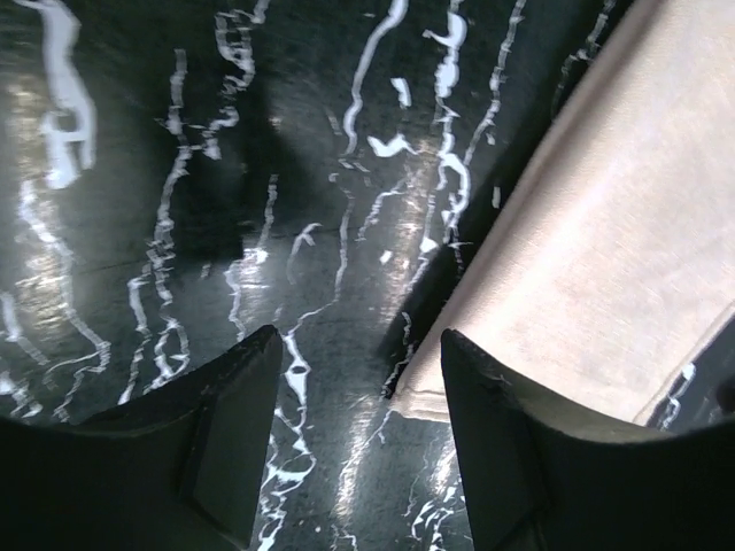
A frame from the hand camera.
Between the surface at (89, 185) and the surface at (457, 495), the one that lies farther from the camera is the surface at (457, 495).
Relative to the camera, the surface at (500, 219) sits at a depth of twenty-one centimetres.
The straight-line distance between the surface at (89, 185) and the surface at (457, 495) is twenty-nine centimetres.
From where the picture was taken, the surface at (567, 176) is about twenty-one centimetres away.
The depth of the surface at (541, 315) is twenty-five centimetres.
